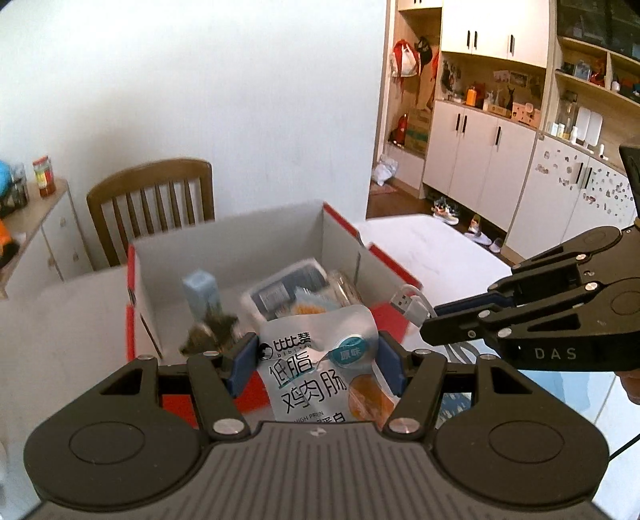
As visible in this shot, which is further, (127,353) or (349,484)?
(127,353)

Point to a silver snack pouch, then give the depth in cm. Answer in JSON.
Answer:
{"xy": [320, 372], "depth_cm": 13.4}

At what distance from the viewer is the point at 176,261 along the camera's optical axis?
369 millimetres

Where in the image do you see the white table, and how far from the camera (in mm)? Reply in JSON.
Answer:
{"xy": [436, 248], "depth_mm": 558}

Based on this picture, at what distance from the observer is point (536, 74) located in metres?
1.372

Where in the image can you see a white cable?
[412,306]

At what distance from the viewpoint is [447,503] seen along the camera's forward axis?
3.5cm

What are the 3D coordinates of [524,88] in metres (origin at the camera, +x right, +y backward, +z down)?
(1.608, -1.571, -1.371)

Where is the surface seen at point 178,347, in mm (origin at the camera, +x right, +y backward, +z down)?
(-171, -337, 100)

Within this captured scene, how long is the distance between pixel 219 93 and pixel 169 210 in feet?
1.508

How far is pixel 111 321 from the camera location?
1.165 ft

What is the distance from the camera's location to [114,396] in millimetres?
61

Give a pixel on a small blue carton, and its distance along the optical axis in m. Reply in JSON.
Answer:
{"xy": [202, 292], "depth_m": 0.326}

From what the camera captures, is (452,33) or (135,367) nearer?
(135,367)

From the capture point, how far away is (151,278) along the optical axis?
1.187 ft

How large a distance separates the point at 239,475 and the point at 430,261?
0.527 metres

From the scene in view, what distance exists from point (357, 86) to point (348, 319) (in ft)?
3.967

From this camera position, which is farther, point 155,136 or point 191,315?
point 155,136

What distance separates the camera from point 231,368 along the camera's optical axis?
0.104 meters

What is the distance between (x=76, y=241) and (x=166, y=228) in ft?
1.195

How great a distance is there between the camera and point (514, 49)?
1264 mm

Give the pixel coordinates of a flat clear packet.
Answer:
(286, 286)
